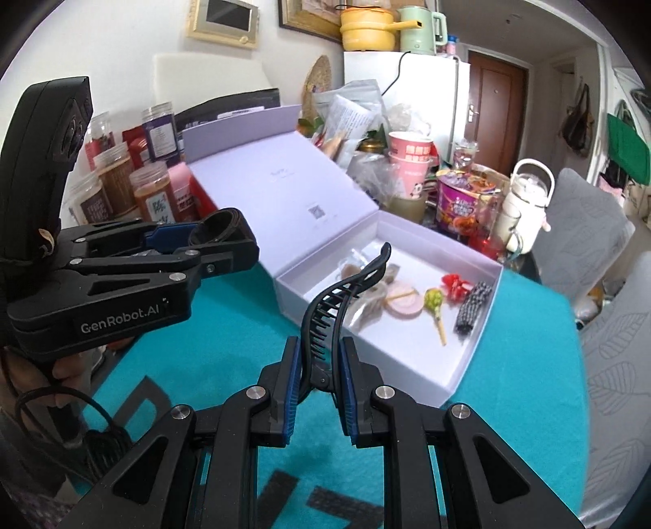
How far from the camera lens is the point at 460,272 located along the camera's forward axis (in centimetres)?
34.2

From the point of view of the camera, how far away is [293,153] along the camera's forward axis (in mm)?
382

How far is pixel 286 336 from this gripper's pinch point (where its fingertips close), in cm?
17.2

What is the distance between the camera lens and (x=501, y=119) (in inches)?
90.29

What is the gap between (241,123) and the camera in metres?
0.322

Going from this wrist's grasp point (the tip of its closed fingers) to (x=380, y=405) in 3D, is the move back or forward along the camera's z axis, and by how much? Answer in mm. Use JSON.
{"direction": "back", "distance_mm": 58}

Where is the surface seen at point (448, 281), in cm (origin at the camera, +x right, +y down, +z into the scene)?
(17.6, 0.6, 31.0)

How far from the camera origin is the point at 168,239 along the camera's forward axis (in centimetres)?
14.6

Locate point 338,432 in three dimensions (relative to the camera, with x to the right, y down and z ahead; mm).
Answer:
(18, 147, 205)

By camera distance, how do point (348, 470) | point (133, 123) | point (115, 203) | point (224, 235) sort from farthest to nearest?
1. point (133, 123)
2. point (115, 203)
3. point (348, 470)
4. point (224, 235)

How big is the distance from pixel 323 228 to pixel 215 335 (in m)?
0.201

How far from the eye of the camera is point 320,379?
0.107 meters

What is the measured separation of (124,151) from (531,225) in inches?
27.89

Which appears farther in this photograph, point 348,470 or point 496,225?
point 496,225

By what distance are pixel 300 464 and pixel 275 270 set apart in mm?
209

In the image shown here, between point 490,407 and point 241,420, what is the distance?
10.67 inches

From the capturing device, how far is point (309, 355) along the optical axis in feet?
0.359

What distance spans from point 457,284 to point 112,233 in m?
0.367

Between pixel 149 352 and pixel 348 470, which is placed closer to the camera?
pixel 348 470

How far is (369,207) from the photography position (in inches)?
15.27

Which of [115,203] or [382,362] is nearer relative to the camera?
[382,362]

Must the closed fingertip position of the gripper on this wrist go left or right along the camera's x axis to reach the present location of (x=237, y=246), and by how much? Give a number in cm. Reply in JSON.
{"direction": "left", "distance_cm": 4.8}

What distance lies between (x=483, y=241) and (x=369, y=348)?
0.310 m

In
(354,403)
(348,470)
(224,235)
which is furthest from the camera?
(348,470)

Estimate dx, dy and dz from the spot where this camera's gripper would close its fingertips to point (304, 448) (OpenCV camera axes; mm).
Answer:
(-16, 122, 64)

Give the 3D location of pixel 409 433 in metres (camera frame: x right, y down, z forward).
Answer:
(0.024, 0.042, 0.056)

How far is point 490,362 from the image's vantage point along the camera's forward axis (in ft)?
0.795
